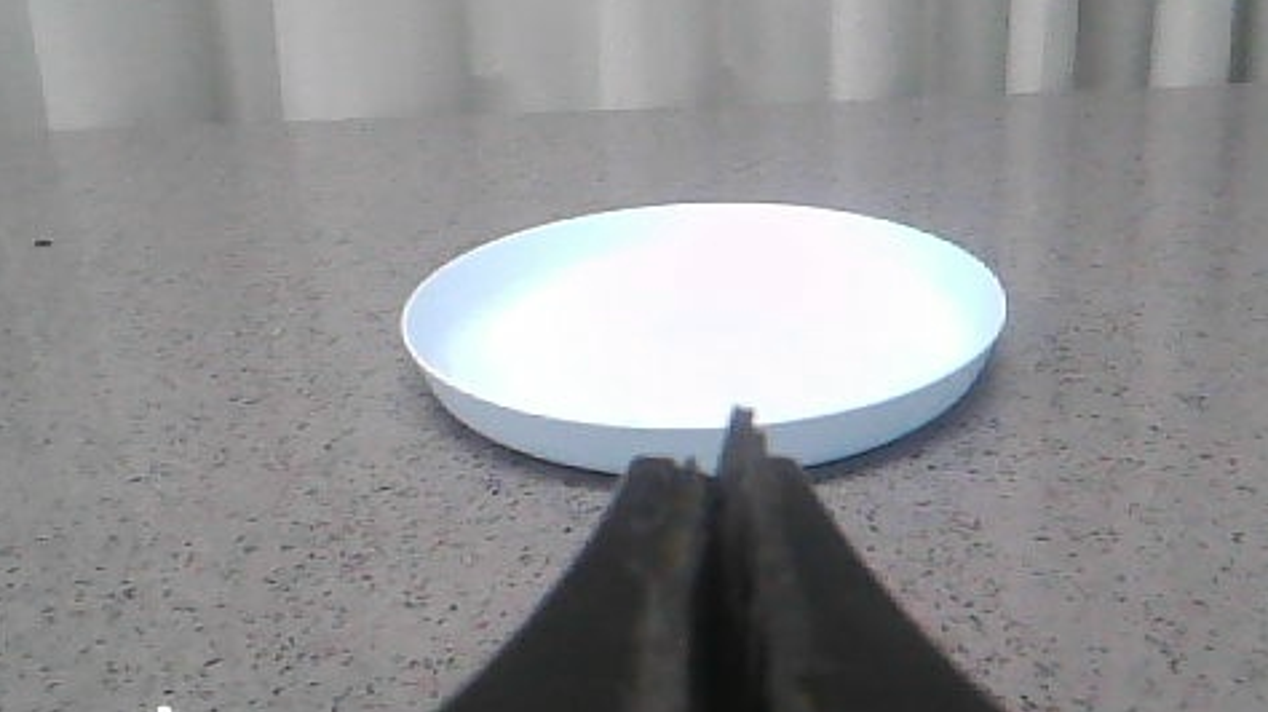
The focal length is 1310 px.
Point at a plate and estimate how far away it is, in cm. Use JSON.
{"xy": [707, 327], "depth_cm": 43.4}
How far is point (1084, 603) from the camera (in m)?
0.283
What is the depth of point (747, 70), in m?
0.770
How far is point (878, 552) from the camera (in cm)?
30.4
